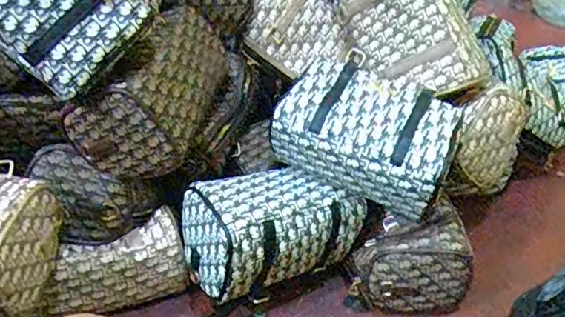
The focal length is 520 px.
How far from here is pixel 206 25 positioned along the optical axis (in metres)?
0.778

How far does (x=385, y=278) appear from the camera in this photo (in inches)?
27.05

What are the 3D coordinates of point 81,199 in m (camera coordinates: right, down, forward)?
(-0.267, 0.055, 0.692)

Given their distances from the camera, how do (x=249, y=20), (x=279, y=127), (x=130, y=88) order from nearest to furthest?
(x=130, y=88) → (x=279, y=127) → (x=249, y=20)

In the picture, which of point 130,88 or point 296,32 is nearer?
point 130,88

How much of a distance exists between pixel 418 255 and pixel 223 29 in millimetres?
441

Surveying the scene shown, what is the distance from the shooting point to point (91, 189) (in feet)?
2.257

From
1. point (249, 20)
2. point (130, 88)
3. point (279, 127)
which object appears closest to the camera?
point (130, 88)

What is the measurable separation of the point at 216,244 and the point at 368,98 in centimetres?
26.8

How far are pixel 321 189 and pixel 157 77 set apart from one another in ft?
0.846

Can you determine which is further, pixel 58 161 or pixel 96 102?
pixel 58 161

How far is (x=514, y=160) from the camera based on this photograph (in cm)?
91.0

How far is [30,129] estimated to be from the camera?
73.4 centimetres

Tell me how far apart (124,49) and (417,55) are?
15.38 inches

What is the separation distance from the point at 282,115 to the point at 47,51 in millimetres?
283

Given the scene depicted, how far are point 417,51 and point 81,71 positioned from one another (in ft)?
1.434

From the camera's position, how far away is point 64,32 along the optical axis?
55.2 centimetres

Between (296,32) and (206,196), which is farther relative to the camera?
(296,32)

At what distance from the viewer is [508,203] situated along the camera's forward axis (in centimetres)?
90.3

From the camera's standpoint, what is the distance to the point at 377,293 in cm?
70.2

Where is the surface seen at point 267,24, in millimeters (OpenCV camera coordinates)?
(-24, -208, 807)

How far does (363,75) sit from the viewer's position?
70.5 cm

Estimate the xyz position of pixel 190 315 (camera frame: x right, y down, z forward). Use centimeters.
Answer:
(-12.7, 21.7, 72.2)
